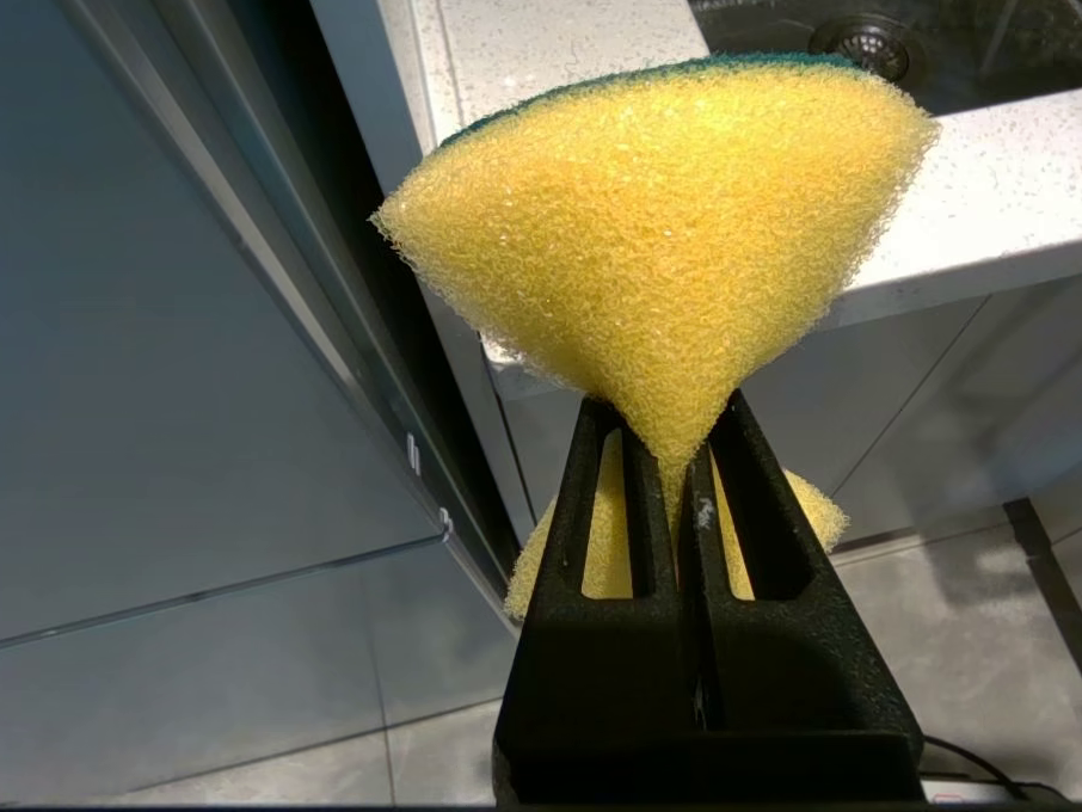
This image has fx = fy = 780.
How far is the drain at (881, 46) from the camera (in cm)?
80.2
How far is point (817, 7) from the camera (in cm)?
82.0
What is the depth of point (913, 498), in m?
0.866
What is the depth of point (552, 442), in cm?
49.1
